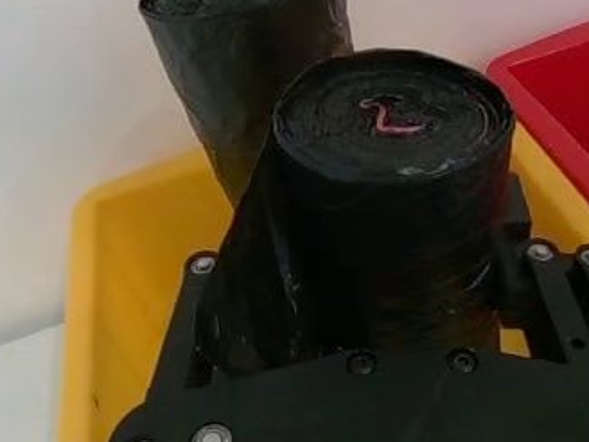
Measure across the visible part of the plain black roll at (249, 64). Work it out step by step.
Real size ≈ 5.7 cm
Edge pixels: (180, 99), (346, 17)
Apparent size = √((346 - 180)² + (99 - 17)²) = 185 px
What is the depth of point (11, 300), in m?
0.316
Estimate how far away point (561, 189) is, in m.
0.255
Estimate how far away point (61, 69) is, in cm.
26.2
